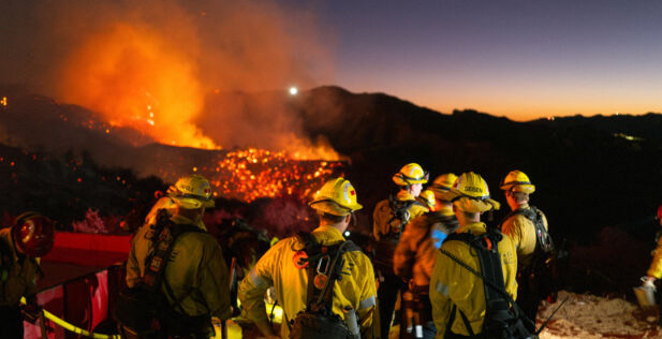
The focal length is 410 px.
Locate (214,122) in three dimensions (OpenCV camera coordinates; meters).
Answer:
(-10.34, -4.12, 36.28)

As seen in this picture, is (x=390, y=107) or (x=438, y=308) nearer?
(x=438, y=308)

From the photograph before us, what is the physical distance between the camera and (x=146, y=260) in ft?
10.0

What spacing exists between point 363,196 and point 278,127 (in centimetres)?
1841

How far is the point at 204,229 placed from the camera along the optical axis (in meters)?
3.36

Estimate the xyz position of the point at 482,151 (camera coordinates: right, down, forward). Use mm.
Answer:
(12902, -1503, 35381)

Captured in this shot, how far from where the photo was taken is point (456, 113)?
46.3 metres

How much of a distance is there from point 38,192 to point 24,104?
1485 cm

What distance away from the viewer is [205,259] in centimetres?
309

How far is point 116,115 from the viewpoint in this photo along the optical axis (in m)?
28.6

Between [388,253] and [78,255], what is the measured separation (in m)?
7.58

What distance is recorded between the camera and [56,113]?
113ft

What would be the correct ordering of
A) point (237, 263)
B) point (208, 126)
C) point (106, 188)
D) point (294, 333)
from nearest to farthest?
point (294, 333) < point (237, 263) < point (106, 188) < point (208, 126)

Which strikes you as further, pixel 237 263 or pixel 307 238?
pixel 237 263

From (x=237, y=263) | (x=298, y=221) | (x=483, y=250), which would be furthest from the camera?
(x=298, y=221)

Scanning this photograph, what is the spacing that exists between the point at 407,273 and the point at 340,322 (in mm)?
1964

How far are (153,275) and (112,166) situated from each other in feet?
100

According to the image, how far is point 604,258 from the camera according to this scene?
1514 centimetres

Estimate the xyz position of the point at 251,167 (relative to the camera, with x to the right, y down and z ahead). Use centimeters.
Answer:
(-526, -10, 2720)

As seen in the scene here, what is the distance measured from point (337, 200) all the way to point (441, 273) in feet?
3.15

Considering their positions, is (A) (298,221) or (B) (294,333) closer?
(B) (294,333)

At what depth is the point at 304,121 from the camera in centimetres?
5003

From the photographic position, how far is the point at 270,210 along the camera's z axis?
71.3 ft
